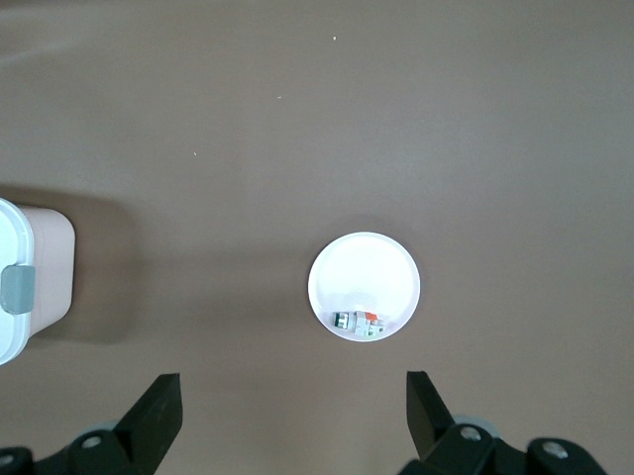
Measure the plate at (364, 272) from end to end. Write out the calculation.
Physical size: about 18.6 cm
Opposite edges: (308, 286), (420, 286)
Apparent size = 420 - 308 = 112 px
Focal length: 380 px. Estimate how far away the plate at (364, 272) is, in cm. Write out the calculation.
Depth = focal length * physical size / apparent size = 380 * 18.6 / 112 = 63.1 cm
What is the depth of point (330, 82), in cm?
61.9
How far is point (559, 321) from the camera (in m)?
0.647
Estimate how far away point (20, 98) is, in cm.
63.3
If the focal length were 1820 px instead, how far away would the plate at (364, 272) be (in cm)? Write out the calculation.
Depth = focal length * physical size / apparent size = 1820 * 18.6 / 112 = 302.2 cm
